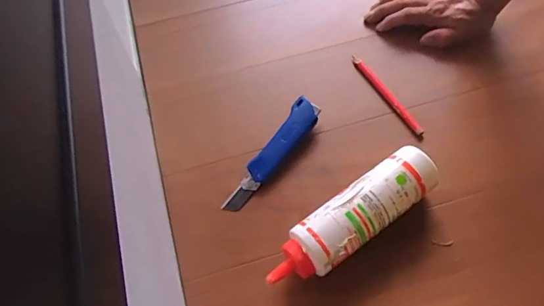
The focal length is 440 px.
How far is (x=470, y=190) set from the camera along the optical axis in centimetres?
51.3

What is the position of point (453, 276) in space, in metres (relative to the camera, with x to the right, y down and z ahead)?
(0.191, 0.130, 0.463)

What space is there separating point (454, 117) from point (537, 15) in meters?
0.24

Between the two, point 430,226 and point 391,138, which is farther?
point 391,138

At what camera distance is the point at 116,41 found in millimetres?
578

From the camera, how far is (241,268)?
0.48m

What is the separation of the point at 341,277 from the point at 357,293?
22 millimetres

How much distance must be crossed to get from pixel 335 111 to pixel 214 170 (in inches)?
6.89

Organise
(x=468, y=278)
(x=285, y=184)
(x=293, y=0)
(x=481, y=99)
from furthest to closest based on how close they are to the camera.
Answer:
(x=293, y=0), (x=481, y=99), (x=285, y=184), (x=468, y=278)

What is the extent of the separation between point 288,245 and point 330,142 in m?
0.16

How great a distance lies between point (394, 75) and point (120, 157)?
38.3cm

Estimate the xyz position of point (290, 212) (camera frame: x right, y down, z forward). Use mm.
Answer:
(22, 68, 508)

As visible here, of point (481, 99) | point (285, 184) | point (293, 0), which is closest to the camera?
point (285, 184)

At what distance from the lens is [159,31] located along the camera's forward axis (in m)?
0.68

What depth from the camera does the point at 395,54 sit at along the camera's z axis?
0.62 meters

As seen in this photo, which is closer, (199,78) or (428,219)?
(428,219)

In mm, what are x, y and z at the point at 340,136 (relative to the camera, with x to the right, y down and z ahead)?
(86, -21, 559)

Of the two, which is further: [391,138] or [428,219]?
[391,138]

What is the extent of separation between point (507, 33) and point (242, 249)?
482 millimetres

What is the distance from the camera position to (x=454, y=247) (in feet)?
1.57

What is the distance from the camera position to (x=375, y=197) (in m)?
0.45

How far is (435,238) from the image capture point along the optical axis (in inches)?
19.05

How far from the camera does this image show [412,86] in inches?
23.20
